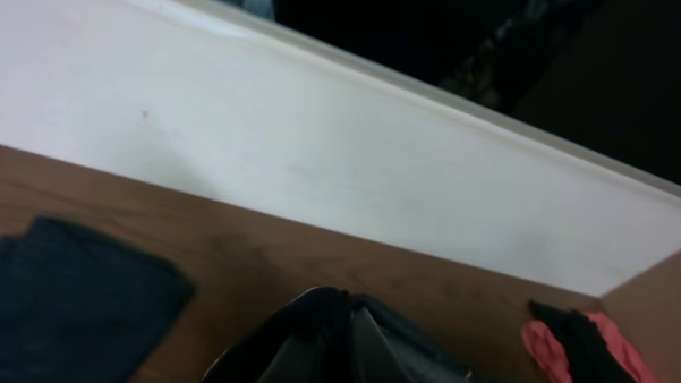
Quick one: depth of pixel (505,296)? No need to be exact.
92 cm

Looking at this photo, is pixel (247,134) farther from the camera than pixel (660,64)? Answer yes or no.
No

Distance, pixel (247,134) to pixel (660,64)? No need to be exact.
85 cm

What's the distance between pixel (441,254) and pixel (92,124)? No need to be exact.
79 cm

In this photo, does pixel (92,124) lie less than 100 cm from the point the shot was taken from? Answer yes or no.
Yes

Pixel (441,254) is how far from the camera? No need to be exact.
92 cm

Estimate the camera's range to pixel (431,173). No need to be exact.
73 cm

